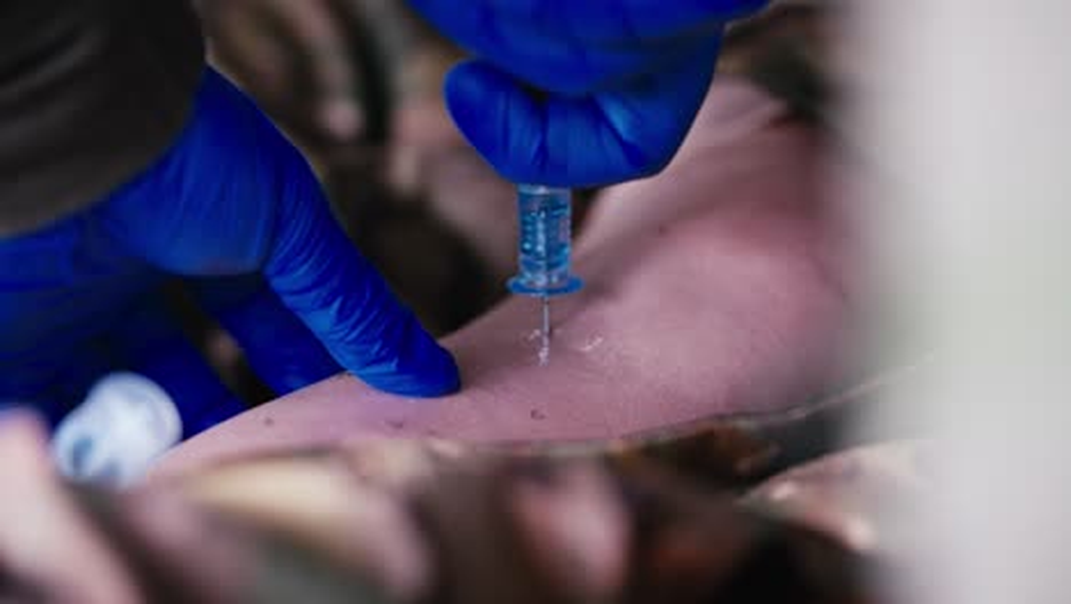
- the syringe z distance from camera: 542 millimeters.
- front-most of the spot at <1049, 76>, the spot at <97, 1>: The spot at <1049, 76>.
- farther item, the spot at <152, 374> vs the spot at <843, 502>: The spot at <152, 374>.
